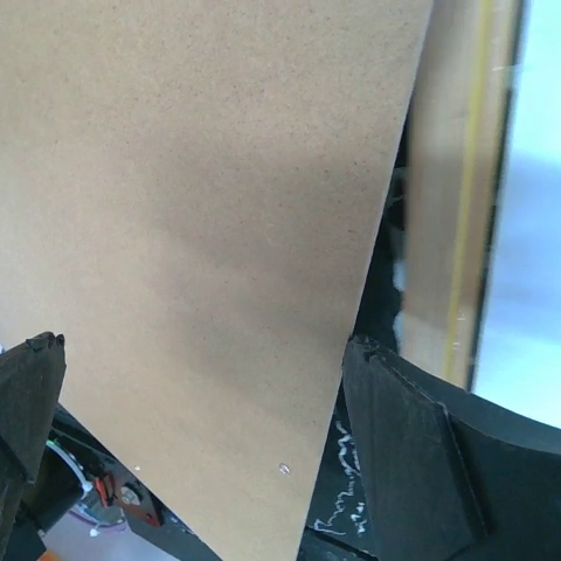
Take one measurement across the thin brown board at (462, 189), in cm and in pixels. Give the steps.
Actual size ≈ 2.4 cm
Opposite edges: (408, 183), (495, 194)
Size in pixels = √((495 - 408)² + (194 - 183)²) = 88 px
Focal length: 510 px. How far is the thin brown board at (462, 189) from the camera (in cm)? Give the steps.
Distance from the camera = focal length · actual size / size in pixels = 510 · 2.4 / 88 = 13.9 cm
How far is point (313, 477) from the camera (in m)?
0.23
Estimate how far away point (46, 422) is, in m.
0.13
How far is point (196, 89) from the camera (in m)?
0.17
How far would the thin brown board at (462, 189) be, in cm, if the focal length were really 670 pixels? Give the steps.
Distance from the camera = focal length · actual size / size in pixels = 670 · 2.4 / 88 = 18.3 cm
